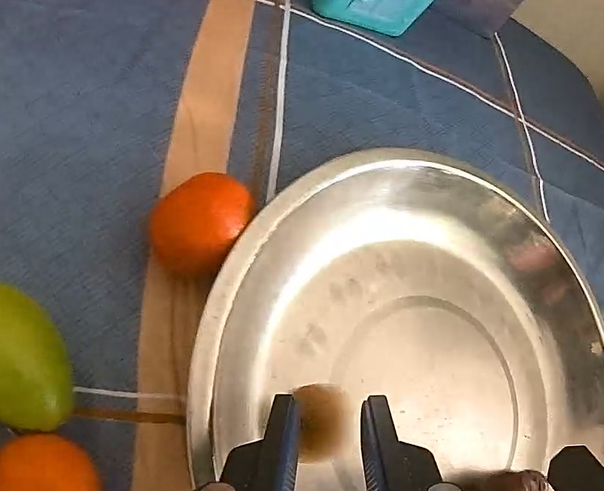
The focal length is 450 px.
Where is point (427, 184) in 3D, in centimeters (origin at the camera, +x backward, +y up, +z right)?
(-19.8, 2.8, 5.6)

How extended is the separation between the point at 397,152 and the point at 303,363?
95mm

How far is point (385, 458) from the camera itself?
8.5 centimetres

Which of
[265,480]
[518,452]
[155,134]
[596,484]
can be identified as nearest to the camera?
[265,480]

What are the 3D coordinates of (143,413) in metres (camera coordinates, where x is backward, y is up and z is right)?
(-0.138, -0.055, -0.054)

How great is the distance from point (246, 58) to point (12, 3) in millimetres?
129

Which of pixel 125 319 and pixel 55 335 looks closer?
pixel 55 335

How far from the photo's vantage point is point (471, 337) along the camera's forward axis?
209mm

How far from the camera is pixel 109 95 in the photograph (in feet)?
0.57

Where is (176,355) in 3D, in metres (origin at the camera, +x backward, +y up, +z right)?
(-0.151, -0.038, -0.044)

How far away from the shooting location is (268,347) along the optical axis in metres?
0.16

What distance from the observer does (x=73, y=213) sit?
0.500 feet

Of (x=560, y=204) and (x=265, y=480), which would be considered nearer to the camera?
(x=265, y=480)

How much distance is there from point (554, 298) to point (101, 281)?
0.732 ft

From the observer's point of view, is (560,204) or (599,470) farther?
(560,204)

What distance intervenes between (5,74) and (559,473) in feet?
0.90

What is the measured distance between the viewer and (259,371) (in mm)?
154

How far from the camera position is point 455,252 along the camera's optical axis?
0.720 ft

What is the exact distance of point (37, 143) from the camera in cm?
15.4

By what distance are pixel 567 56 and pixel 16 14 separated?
0.53m

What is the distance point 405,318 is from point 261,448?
0.391 feet

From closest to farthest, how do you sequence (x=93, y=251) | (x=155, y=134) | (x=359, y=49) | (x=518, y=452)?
(x=93, y=251), (x=155, y=134), (x=518, y=452), (x=359, y=49)

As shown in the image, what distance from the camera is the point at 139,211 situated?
0.535 ft
